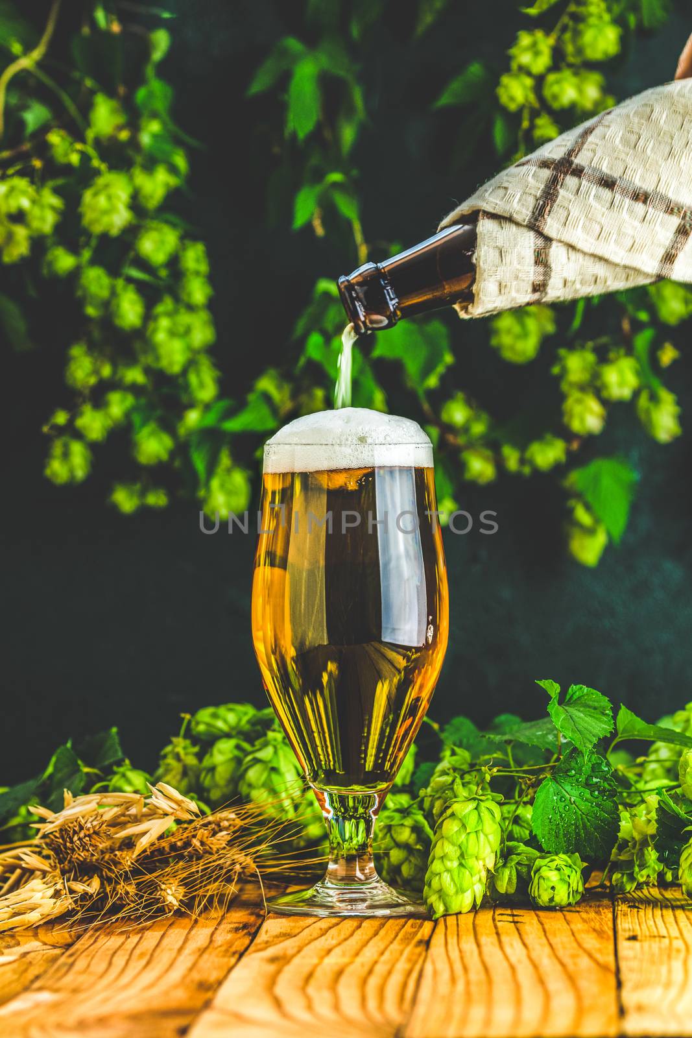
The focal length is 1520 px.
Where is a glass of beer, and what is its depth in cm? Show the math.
Pixel: (347, 628)
Opposite edges: (347, 408), (352, 915)
Size in the image = √((352 - 347)² + (915 - 408)²) = 507 px
Real size ≈ 19.7 cm
Depth = focal length × real size / size in the image = 1520 × 19.7 / 507 = 59.1 cm
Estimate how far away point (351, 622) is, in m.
0.580
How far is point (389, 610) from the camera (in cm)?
58.4
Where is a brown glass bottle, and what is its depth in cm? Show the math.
Pixel: (412, 280)
Opposite edges: (347, 311), (474, 249)
Size in the image = √((474 - 347)² + (311 - 249)²) = 141 px
Real size ≈ 5.7 cm
Depth = focal length × real size / size in the image = 1520 × 5.7 / 141 = 61.4 cm
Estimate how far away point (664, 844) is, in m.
0.595
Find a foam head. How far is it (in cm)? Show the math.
Pixel: (347, 442)
Opposite edges: (264, 446), (429, 438)
Size in the image = √((429 - 264)² + (446 - 438)²) = 165 px
Real size ≈ 6.5 cm
Depth = focal length × real size / size in the image = 1520 × 6.5 / 165 = 59.9 cm
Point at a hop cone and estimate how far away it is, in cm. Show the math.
Pixel: (462, 856)
Opposite edges: (438, 918), (482, 795)
Size in the image = √((482 - 438)² + (918 - 795)²) = 131 px
Real size ≈ 4.9 cm
Depth = focal length × real size / size in the image = 1520 × 4.9 / 131 = 56.9 cm
